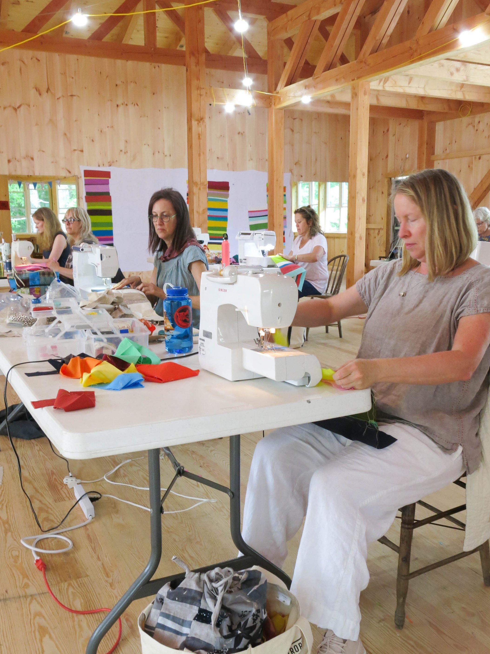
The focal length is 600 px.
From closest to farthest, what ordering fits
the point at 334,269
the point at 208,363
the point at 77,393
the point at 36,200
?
the point at 77,393, the point at 208,363, the point at 36,200, the point at 334,269

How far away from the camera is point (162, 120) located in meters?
9.04

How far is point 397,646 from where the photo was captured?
1.60 metres

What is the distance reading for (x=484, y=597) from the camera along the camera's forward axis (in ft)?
5.97

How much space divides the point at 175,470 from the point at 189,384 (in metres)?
1.17

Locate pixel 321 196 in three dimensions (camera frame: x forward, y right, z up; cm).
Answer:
(1168, 149, 252)

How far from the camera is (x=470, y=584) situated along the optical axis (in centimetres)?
189

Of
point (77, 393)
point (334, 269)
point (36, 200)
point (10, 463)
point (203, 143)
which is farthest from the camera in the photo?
point (334, 269)

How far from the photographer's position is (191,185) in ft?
22.4

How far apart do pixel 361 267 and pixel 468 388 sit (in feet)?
17.5

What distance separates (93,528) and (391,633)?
3.87 ft

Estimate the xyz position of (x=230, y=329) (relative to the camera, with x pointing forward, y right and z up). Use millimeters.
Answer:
(1545, -37, -8)

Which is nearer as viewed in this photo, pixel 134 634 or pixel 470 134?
pixel 134 634

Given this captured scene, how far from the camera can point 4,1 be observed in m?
7.82

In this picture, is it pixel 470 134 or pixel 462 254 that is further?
pixel 470 134

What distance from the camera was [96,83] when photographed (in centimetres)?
856

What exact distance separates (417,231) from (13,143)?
7755 millimetres

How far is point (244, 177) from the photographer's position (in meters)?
9.87

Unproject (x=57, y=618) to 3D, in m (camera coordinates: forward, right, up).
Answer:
(1.74, -0.55, -0.86)

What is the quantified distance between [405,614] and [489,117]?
9447 millimetres

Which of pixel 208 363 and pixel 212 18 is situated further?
pixel 212 18

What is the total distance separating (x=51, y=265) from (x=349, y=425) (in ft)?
12.9

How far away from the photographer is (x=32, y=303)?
231cm
